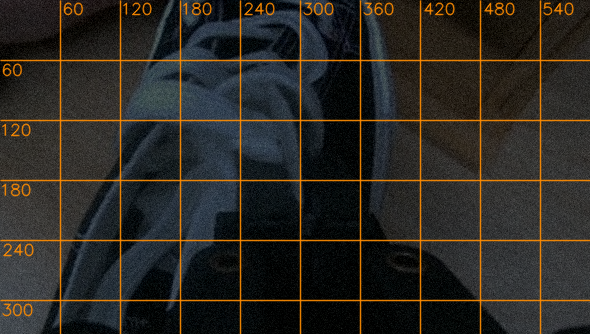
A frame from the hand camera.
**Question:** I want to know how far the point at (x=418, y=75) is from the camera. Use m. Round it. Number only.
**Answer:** 0.29

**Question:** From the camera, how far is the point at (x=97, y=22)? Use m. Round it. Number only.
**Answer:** 0.30

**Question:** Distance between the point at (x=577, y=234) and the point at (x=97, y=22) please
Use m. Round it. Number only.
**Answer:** 0.31

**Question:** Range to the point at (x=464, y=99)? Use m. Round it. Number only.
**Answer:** 0.29

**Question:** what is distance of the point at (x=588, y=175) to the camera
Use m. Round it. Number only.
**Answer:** 0.28

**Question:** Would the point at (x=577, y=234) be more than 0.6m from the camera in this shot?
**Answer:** no

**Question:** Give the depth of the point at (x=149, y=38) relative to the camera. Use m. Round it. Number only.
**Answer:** 0.30

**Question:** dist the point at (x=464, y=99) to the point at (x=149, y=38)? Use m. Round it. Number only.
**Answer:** 0.20

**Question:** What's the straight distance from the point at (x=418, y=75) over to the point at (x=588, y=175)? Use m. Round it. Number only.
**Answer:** 0.11

